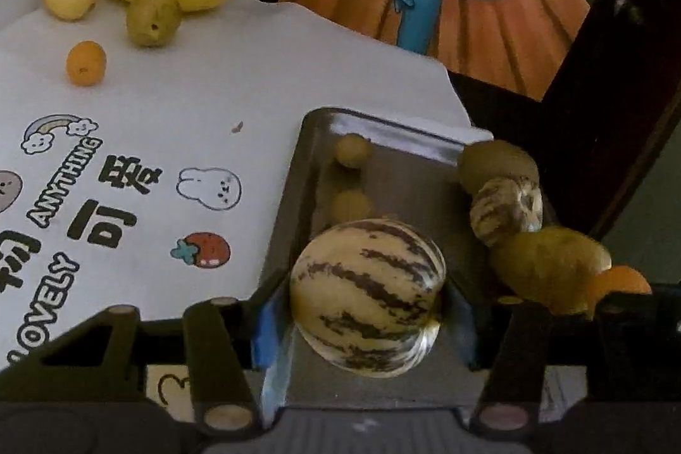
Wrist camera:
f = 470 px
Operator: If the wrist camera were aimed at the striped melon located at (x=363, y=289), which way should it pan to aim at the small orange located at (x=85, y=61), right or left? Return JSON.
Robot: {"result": "left"}
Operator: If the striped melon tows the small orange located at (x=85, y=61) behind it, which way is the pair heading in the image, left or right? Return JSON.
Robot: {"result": "right"}
